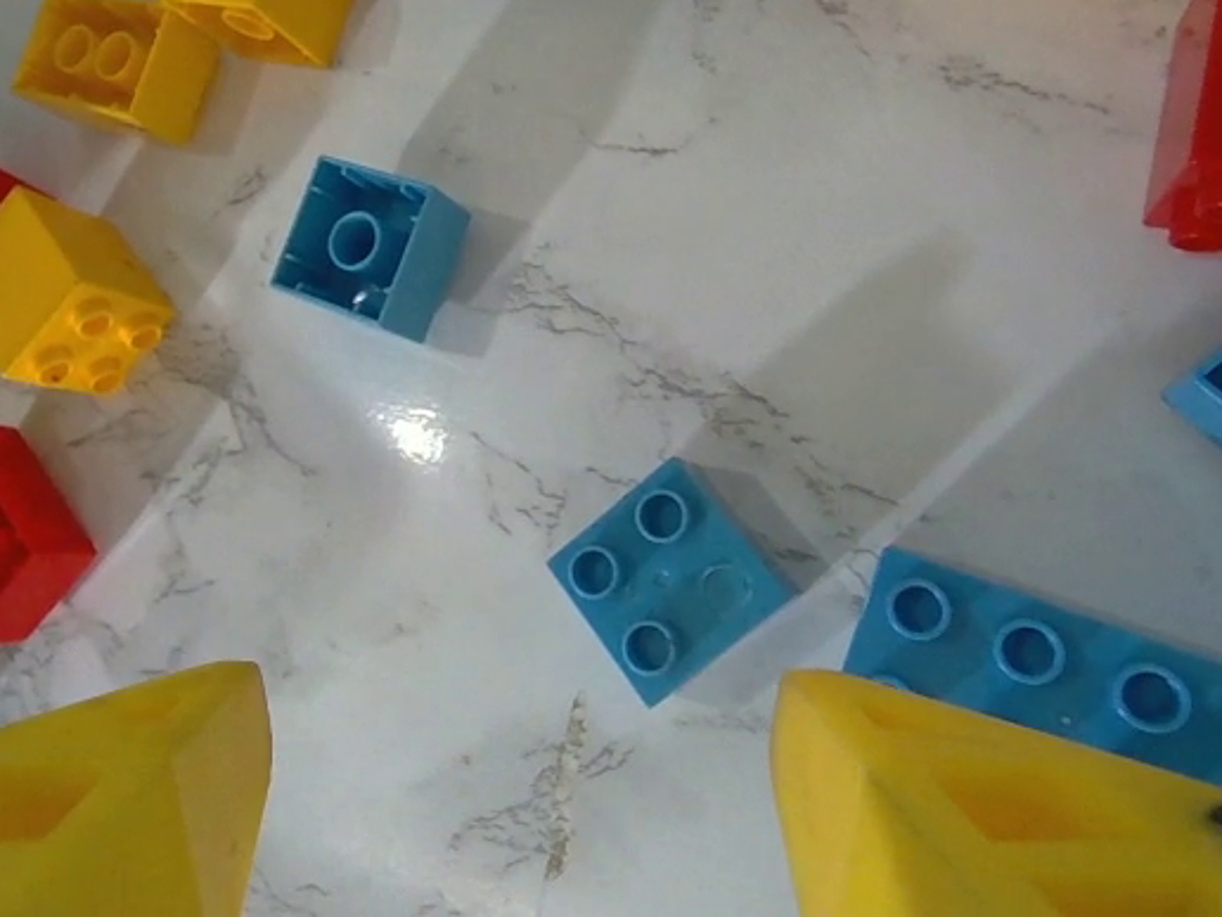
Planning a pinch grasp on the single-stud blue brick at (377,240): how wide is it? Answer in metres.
0.036 m
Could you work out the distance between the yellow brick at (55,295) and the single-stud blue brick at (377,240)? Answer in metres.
0.082 m
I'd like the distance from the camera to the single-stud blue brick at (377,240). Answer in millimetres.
199 mm
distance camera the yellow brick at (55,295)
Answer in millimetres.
218 mm
